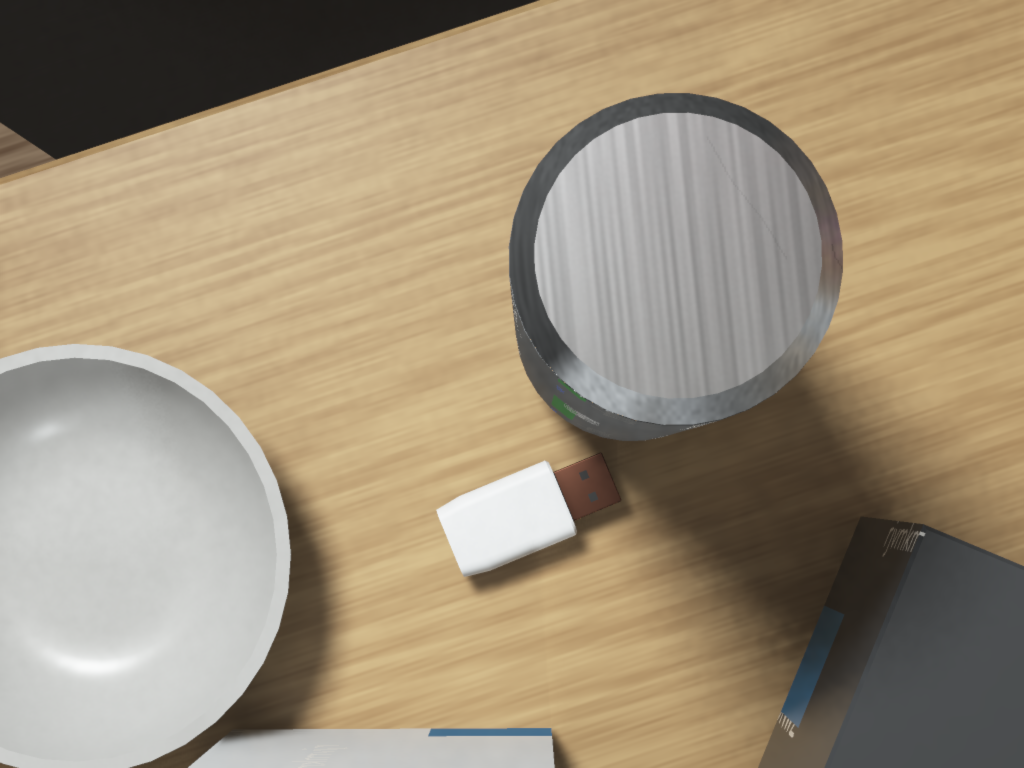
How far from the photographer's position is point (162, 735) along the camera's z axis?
38.4cm

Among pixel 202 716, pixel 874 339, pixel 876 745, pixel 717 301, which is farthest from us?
pixel 874 339

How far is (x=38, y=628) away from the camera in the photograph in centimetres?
40.5

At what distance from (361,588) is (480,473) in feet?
0.125

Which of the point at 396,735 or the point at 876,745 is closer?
the point at 876,745

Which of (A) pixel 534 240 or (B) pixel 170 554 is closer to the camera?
(A) pixel 534 240

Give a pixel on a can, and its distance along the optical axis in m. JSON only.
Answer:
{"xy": [671, 266], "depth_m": 0.277}

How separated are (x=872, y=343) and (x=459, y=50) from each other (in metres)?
0.118

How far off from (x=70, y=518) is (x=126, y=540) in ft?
0.045

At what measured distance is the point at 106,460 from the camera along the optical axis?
16.02 inches

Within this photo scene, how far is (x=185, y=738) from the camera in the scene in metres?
0.381

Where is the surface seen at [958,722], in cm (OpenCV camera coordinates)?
(8.5, 6.5, 33.9)

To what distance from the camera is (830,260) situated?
279 millimetres

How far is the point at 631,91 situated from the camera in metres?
0.414

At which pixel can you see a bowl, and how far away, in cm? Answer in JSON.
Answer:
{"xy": [127, 558], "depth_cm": 40.6}

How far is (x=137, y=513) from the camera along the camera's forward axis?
1.332ft

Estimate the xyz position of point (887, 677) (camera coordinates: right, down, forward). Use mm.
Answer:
(72, 56, 340)

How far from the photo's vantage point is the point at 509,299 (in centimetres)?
41.2

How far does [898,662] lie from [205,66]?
2.915 feet
